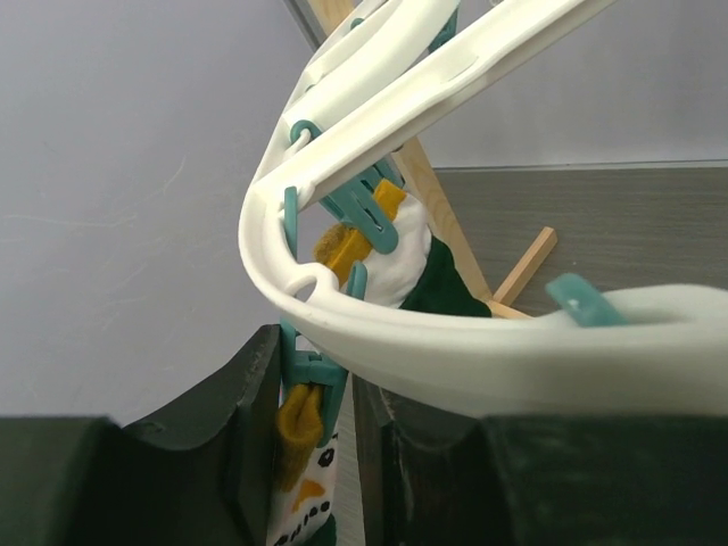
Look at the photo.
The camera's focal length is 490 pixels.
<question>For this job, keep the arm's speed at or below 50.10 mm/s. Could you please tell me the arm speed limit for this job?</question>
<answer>The arm speed limit is 50.10 mm/s.</answer>
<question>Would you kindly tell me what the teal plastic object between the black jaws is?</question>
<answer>A clothes clip</answer>
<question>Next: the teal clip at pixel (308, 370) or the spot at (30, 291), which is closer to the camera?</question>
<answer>the teal clip at pixel (308, 370)</answer>
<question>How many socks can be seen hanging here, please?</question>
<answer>Two</answer>
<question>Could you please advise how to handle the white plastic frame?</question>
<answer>Gently, without bending it</answer>
